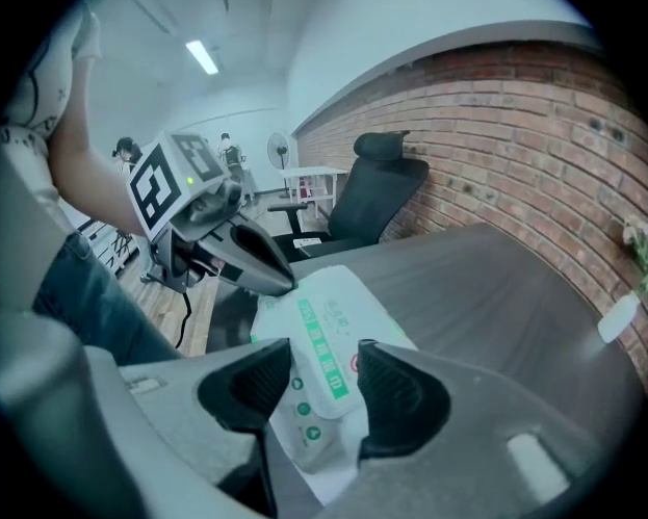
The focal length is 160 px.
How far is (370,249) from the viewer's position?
0.290 meters

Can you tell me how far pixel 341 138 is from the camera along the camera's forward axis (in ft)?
4.309

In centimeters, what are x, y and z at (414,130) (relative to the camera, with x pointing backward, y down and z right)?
(-59.6, -65.9, 45.8)

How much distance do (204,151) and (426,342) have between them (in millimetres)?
316

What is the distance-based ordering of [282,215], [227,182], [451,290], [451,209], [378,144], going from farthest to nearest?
[282,215]
[378,144]
[451,209]
[451,290]
[227,182]

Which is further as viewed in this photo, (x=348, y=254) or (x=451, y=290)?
(x=348, y=254)

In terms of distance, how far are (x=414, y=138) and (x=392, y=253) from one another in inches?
30.49

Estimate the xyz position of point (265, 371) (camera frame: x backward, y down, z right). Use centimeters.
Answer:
(-7.7, 6.6, -3.4)

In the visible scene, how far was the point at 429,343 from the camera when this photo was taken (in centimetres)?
14.2

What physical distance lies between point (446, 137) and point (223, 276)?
879mm

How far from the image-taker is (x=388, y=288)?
0.692ft

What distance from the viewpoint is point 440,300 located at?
0.613ft

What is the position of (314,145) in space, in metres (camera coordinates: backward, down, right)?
(-2.101, -1.762, -0.147)

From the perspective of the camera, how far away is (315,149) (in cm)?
209.9

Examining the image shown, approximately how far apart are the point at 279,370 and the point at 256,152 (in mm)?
4098

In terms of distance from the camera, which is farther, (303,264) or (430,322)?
(303,264)

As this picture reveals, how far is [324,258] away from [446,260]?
0.769 ft

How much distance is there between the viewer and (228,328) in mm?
165

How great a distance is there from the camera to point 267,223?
2381mm

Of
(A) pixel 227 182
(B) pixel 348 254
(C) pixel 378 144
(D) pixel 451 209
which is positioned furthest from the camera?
(C) pixel 378 144

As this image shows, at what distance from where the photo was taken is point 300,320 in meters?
0.143

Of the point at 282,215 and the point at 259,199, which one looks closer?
the point at 282,215

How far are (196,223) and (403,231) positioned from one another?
3.250ft
